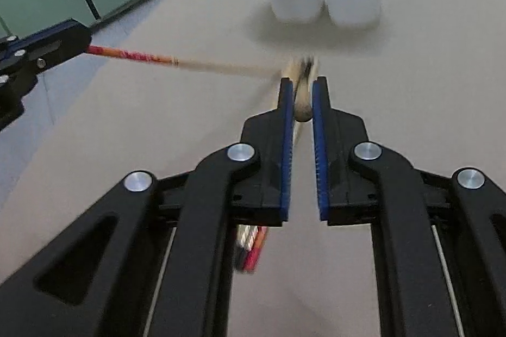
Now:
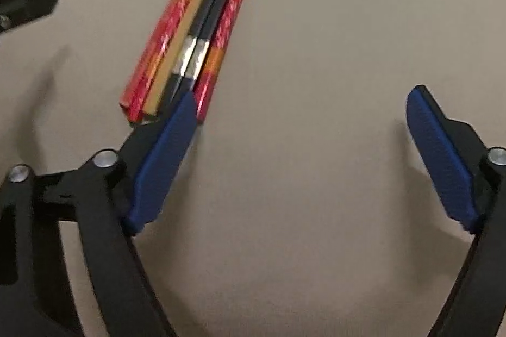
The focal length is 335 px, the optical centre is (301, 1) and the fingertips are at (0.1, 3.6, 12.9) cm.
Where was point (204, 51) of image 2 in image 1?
[254, 234]
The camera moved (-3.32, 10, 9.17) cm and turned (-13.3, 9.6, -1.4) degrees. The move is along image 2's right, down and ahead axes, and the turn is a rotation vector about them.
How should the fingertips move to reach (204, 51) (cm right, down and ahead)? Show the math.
In image 1: (254, 234)
Lens distortion: too large to triangulate
Depth ≈ 13.6 cm
Right of the camera ≈ -4.1 cm
Down from the camera ≈ 2.1 cm
Offset = (right, down, depth) − fingertips = (-4.1, 2.1, 13.6) − (0.1, 3.6, 12.9) = (-4.2, -1.5, 0.7) cm
Is that point where the fingertips would close? maybe
